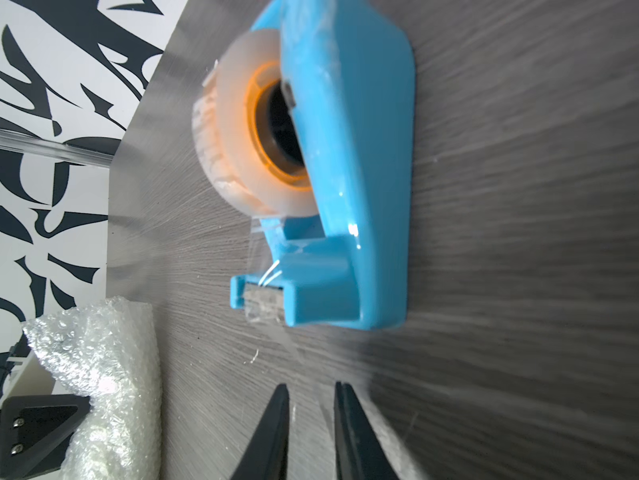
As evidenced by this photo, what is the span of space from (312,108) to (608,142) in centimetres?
6.7

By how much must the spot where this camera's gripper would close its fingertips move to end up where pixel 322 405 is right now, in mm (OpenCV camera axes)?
(1, 16, 23)

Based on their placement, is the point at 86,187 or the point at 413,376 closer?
the point at 413,376

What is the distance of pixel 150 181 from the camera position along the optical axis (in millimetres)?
401

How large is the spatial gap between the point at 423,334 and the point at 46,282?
98.6 cm

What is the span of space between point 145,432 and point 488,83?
0.35m

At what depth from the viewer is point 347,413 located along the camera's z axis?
0.257 feet

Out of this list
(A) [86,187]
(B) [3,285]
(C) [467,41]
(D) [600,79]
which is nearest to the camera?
(D) [600,79]

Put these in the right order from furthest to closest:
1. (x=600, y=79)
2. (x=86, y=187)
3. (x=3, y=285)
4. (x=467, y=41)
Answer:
(x=86, y=187), (x=3, y=285), (x=467, y=41), (x=600, y=79)

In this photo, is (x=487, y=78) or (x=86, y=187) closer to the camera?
(x=487, y=78)

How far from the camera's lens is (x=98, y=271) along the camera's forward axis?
0.77m

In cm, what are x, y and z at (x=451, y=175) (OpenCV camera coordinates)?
(4.0, -1.8, 8.1)

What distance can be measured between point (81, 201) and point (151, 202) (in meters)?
0.57

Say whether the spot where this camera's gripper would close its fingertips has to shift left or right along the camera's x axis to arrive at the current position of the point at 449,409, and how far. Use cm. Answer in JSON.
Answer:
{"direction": "right", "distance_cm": 3.8}

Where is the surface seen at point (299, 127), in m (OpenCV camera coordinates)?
(-0.006, -0.030, 0.077)

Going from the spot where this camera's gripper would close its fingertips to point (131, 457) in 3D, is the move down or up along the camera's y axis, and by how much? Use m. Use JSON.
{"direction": "down", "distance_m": 0.137}

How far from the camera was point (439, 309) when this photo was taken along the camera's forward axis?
0.270ft

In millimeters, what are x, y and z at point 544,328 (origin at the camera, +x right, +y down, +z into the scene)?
(54, 20, 64)

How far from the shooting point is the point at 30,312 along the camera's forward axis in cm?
68.8

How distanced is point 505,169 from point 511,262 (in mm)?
23

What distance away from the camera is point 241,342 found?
174 mm

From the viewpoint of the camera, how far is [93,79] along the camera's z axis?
0.47 m

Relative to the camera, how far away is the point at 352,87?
7.2 centimetres

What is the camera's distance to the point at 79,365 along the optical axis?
24.2 cm

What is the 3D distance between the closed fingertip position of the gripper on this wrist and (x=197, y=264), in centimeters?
18.3

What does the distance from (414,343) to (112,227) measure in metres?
0.82

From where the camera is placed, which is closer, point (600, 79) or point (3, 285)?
point (600, 79)
